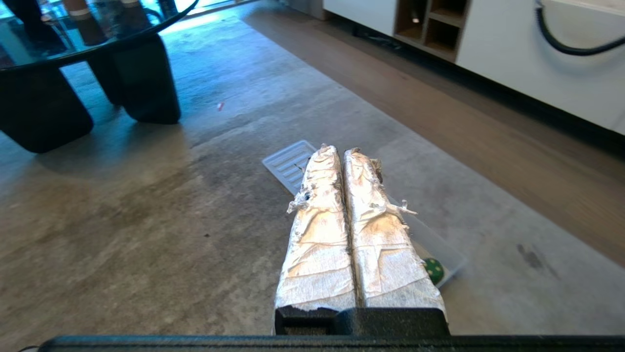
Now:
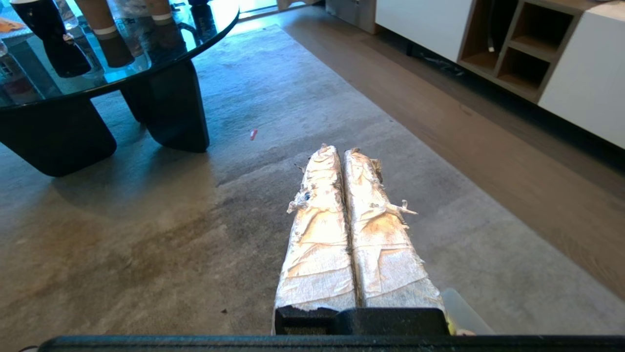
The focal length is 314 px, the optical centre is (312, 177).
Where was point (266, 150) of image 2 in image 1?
[233, 118]
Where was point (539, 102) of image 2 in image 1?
[456, 62]
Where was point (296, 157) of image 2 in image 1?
[260, 120]
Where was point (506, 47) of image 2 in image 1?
[427, 18]
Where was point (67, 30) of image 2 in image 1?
[44, 13]
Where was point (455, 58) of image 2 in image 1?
[391, 33]
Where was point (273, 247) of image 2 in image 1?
[244, 187]
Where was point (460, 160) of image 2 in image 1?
[397, 113]
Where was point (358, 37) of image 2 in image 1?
[310, 23]
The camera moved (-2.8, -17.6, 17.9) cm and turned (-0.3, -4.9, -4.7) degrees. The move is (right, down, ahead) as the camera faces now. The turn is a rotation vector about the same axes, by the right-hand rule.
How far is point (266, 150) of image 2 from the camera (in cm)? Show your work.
Match in image 1: (233, 118)
Lens distortion: small
Corrected for the turn = (233, 118) rotated by (0.3, 4.9, 4.7) degrees = (266, 112)
Parallax in y = 112 - 150 = -38 px
Pixels from centre = 112 - 177 = -65 px
Depth = (focal length * move down - pixels from centre * move ahead) / parallax = (314 * (-17.6) - (-65) * 17.9) / (-38) = (-5526.4 - (-1163.5)) / (-38) = -4362.9 / (-38) = 114.8 cm
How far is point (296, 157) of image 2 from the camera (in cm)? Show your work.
Match in image 1: (260, 120)
Lens distortion: small
Corrected for the turn = (260, 120) rotated by (0.3, 4.9, 4.7) degrees = (292, 116)
Parallax in y = 116 - 157 = -41 px
Pixels from centre = 116 - 177 = -61 px
Depth = (focal length * move down - pixels from centre * move ahead) / parallax = (314 * (-17.6) - (-61) * 17.9) / (-41) = (-5526.4 - (-1091.9)) / (-41) = -4434.5 / (-41) = 108.2 cm
